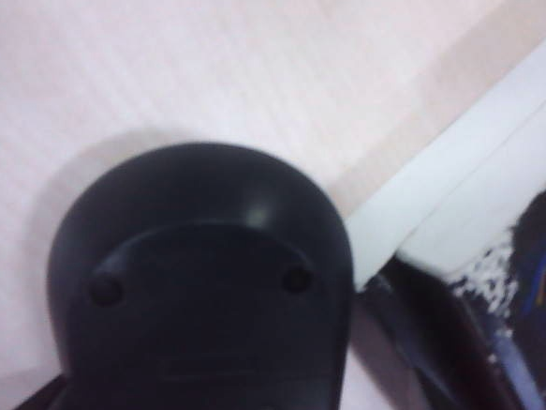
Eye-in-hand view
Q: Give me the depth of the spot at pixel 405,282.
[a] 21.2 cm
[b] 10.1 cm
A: [b] 10.1 cm
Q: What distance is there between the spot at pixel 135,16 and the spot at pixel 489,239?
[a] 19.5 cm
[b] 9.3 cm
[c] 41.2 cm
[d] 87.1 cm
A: [b] 9.3 cm
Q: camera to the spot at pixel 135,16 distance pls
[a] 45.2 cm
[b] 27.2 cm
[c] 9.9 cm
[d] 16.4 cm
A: [c] 9.9 cm
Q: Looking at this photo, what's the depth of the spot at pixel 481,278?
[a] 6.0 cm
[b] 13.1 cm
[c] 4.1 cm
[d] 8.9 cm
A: [d] 8.9 cm
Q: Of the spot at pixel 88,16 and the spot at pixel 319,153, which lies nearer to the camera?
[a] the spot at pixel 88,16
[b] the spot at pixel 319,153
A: [a] the spot at pixel 88,16
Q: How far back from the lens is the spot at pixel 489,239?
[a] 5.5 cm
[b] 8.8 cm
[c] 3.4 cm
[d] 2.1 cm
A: [b] 8.8 cm
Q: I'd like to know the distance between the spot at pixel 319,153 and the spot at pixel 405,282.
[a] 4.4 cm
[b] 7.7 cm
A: [a] 4.4 cm
